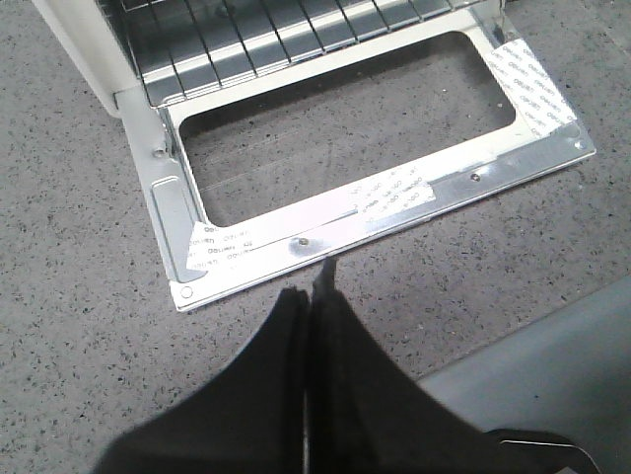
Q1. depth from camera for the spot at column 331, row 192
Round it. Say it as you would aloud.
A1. thirty-one centimetres

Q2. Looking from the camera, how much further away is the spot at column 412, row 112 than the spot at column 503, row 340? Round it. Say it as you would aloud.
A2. seven centimetres

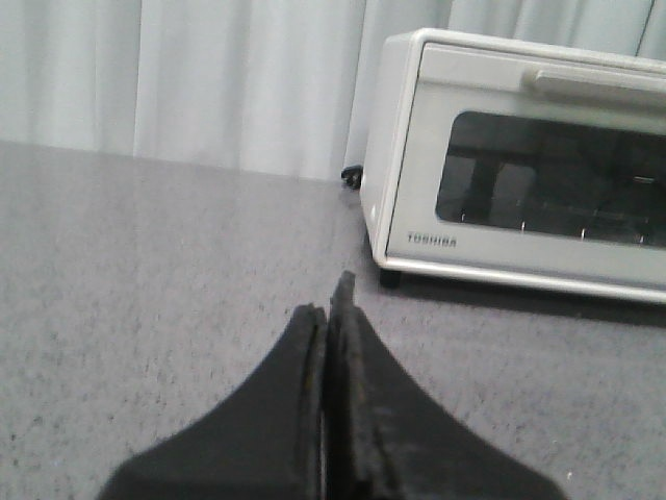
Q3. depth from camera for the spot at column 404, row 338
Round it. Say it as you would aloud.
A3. thirty-seven centimetres

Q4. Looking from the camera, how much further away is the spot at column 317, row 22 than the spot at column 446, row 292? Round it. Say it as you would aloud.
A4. twenty-six centimetres

